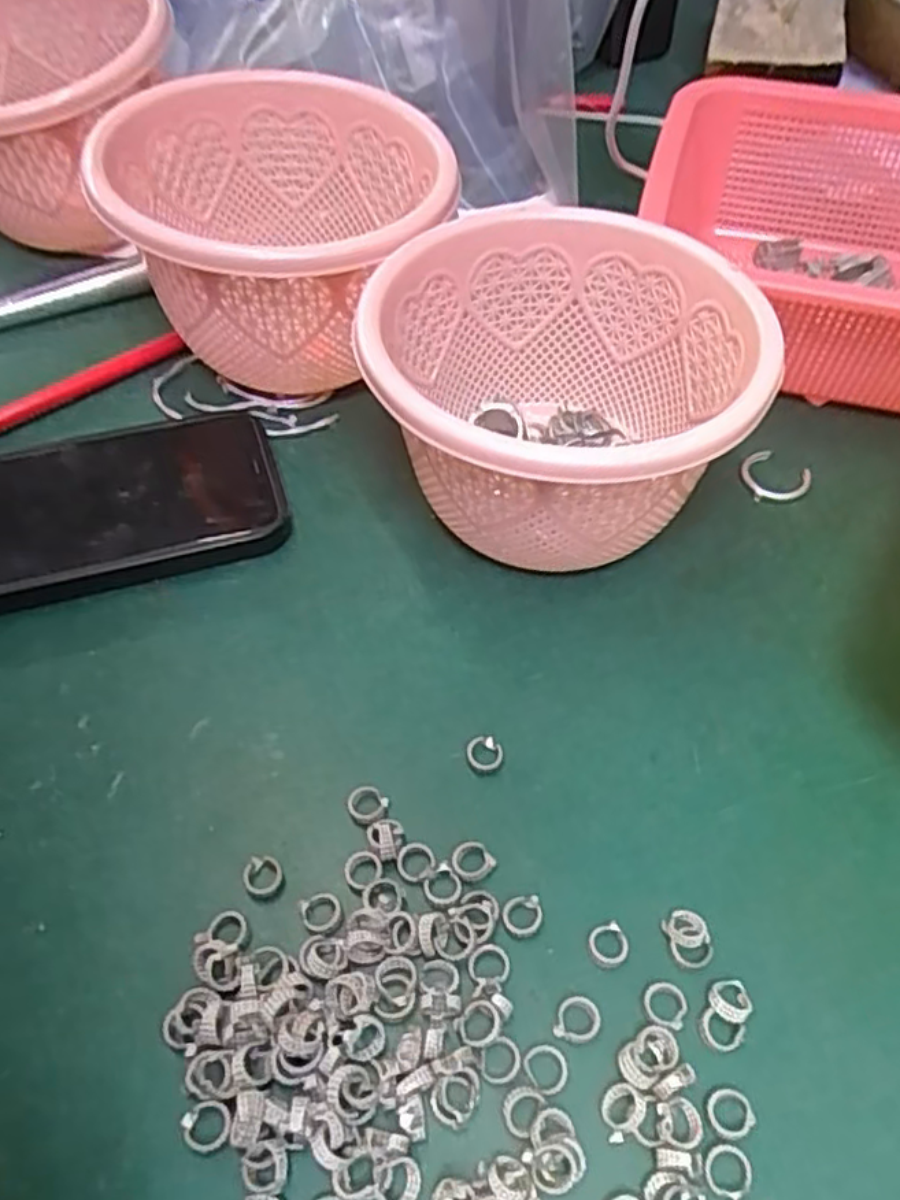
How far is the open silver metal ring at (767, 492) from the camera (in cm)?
38.1
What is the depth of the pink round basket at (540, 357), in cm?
33.1
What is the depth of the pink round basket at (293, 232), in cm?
37.4
